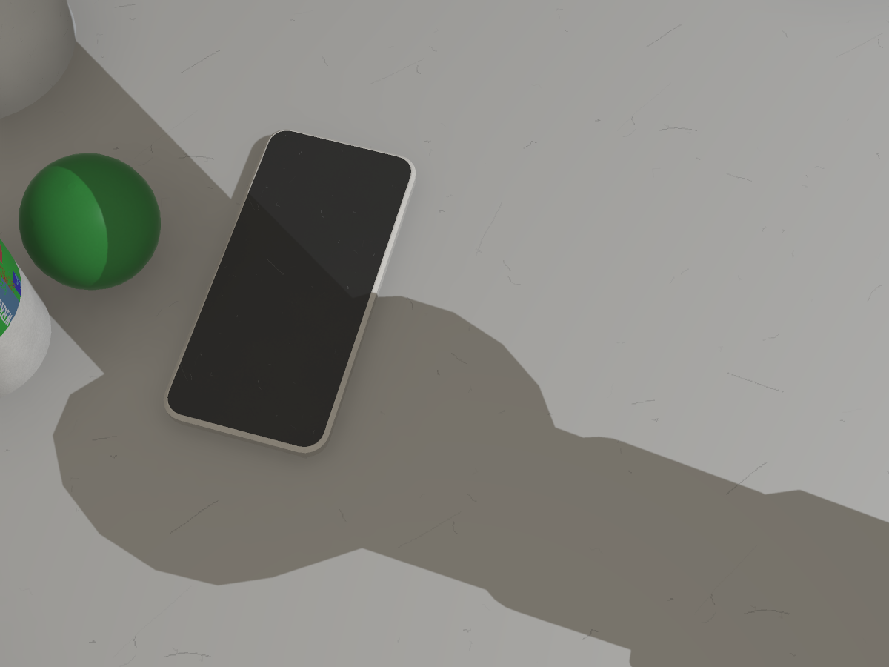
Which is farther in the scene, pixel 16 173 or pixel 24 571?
pixel 16 173

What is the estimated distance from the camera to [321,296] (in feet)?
1.647

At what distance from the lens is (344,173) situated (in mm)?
527

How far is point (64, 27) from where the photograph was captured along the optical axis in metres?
0.549

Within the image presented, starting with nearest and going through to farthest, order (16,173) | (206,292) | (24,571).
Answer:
(24,571), (206,292), (16,173)

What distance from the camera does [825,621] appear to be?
45.5 cm

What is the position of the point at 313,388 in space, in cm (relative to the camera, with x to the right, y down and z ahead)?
(-5.3, 2.3, 48.5)

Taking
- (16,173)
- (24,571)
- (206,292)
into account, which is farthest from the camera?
(16,173)

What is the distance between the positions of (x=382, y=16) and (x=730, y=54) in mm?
168

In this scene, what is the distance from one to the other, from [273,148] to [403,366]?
119 mm

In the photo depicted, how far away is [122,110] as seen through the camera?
0.550 metres

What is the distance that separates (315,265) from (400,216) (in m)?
0.044

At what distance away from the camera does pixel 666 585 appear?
461 mm

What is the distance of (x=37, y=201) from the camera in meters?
0.469

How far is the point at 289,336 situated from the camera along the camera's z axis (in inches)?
19.46

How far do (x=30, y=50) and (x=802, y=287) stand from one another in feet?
1.170

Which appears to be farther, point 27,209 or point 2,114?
point 2,114

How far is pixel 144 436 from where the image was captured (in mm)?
485

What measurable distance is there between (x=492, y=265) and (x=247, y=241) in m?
0.107

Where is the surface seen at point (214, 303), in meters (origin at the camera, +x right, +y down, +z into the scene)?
(-0.097, -0.013, 0.500)

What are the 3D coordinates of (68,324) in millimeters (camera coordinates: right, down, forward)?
(-160, -4, 505)

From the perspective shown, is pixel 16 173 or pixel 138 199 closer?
pixel 138 199

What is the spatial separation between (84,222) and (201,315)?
2.46 inches
